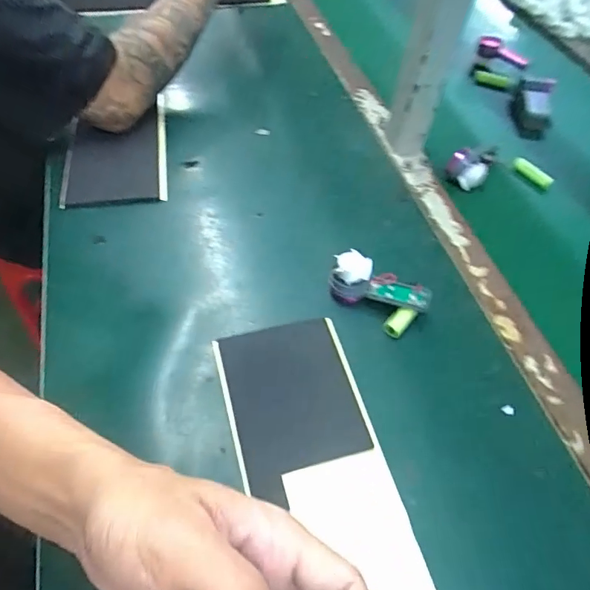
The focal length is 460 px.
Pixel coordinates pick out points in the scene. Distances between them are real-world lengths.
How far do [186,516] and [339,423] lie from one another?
19.3 centimetres

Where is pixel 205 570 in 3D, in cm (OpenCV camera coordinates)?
(-3.3, 10.2, 17.0)

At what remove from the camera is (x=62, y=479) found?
22.3cm

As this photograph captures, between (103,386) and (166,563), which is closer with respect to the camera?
(166,563)

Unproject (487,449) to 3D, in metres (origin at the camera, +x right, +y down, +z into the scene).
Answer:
(0.152, 0.122, 0.361)

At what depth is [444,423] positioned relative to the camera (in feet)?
1.222

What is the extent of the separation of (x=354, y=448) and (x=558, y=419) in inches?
7.03

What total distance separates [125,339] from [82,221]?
16.2cm

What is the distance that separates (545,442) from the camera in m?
0.369

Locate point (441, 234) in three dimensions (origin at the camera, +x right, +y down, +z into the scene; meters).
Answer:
(0.159, -0.066, 0.495)

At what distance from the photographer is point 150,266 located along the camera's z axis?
0.454m

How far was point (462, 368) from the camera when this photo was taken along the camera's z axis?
402mm

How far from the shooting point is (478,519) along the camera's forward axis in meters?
0.329

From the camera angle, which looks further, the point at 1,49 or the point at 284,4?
the point at 284,4

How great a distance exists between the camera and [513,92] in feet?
2.165

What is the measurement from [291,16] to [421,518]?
786mm

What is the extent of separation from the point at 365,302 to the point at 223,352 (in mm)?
138

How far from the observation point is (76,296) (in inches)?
16.82

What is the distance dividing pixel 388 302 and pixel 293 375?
4.44 inches

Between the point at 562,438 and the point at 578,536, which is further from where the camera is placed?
the point at 562,438

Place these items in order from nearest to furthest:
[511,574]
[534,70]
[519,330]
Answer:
[511,574] → [519,330] → [534,70]

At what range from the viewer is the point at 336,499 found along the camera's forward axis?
0.330 meters

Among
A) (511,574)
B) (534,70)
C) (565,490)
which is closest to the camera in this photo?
(511,574)
